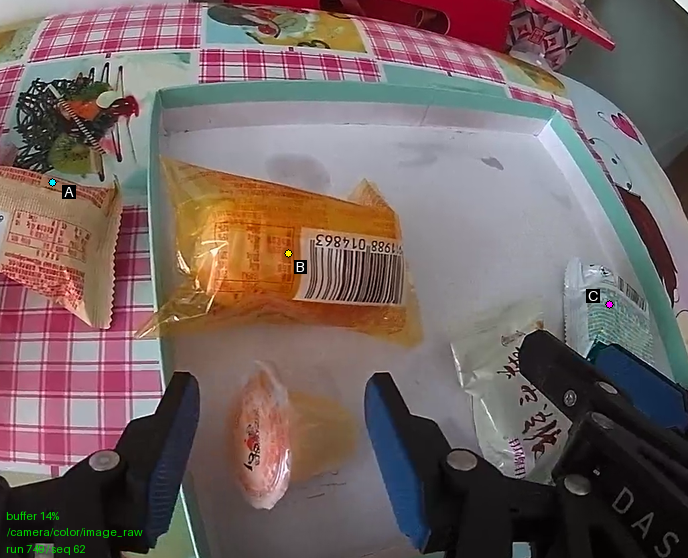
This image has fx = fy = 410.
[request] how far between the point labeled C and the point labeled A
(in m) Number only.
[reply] 0.276
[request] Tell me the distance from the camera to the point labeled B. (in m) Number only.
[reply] 0.125
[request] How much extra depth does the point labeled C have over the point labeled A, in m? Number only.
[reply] 0.064
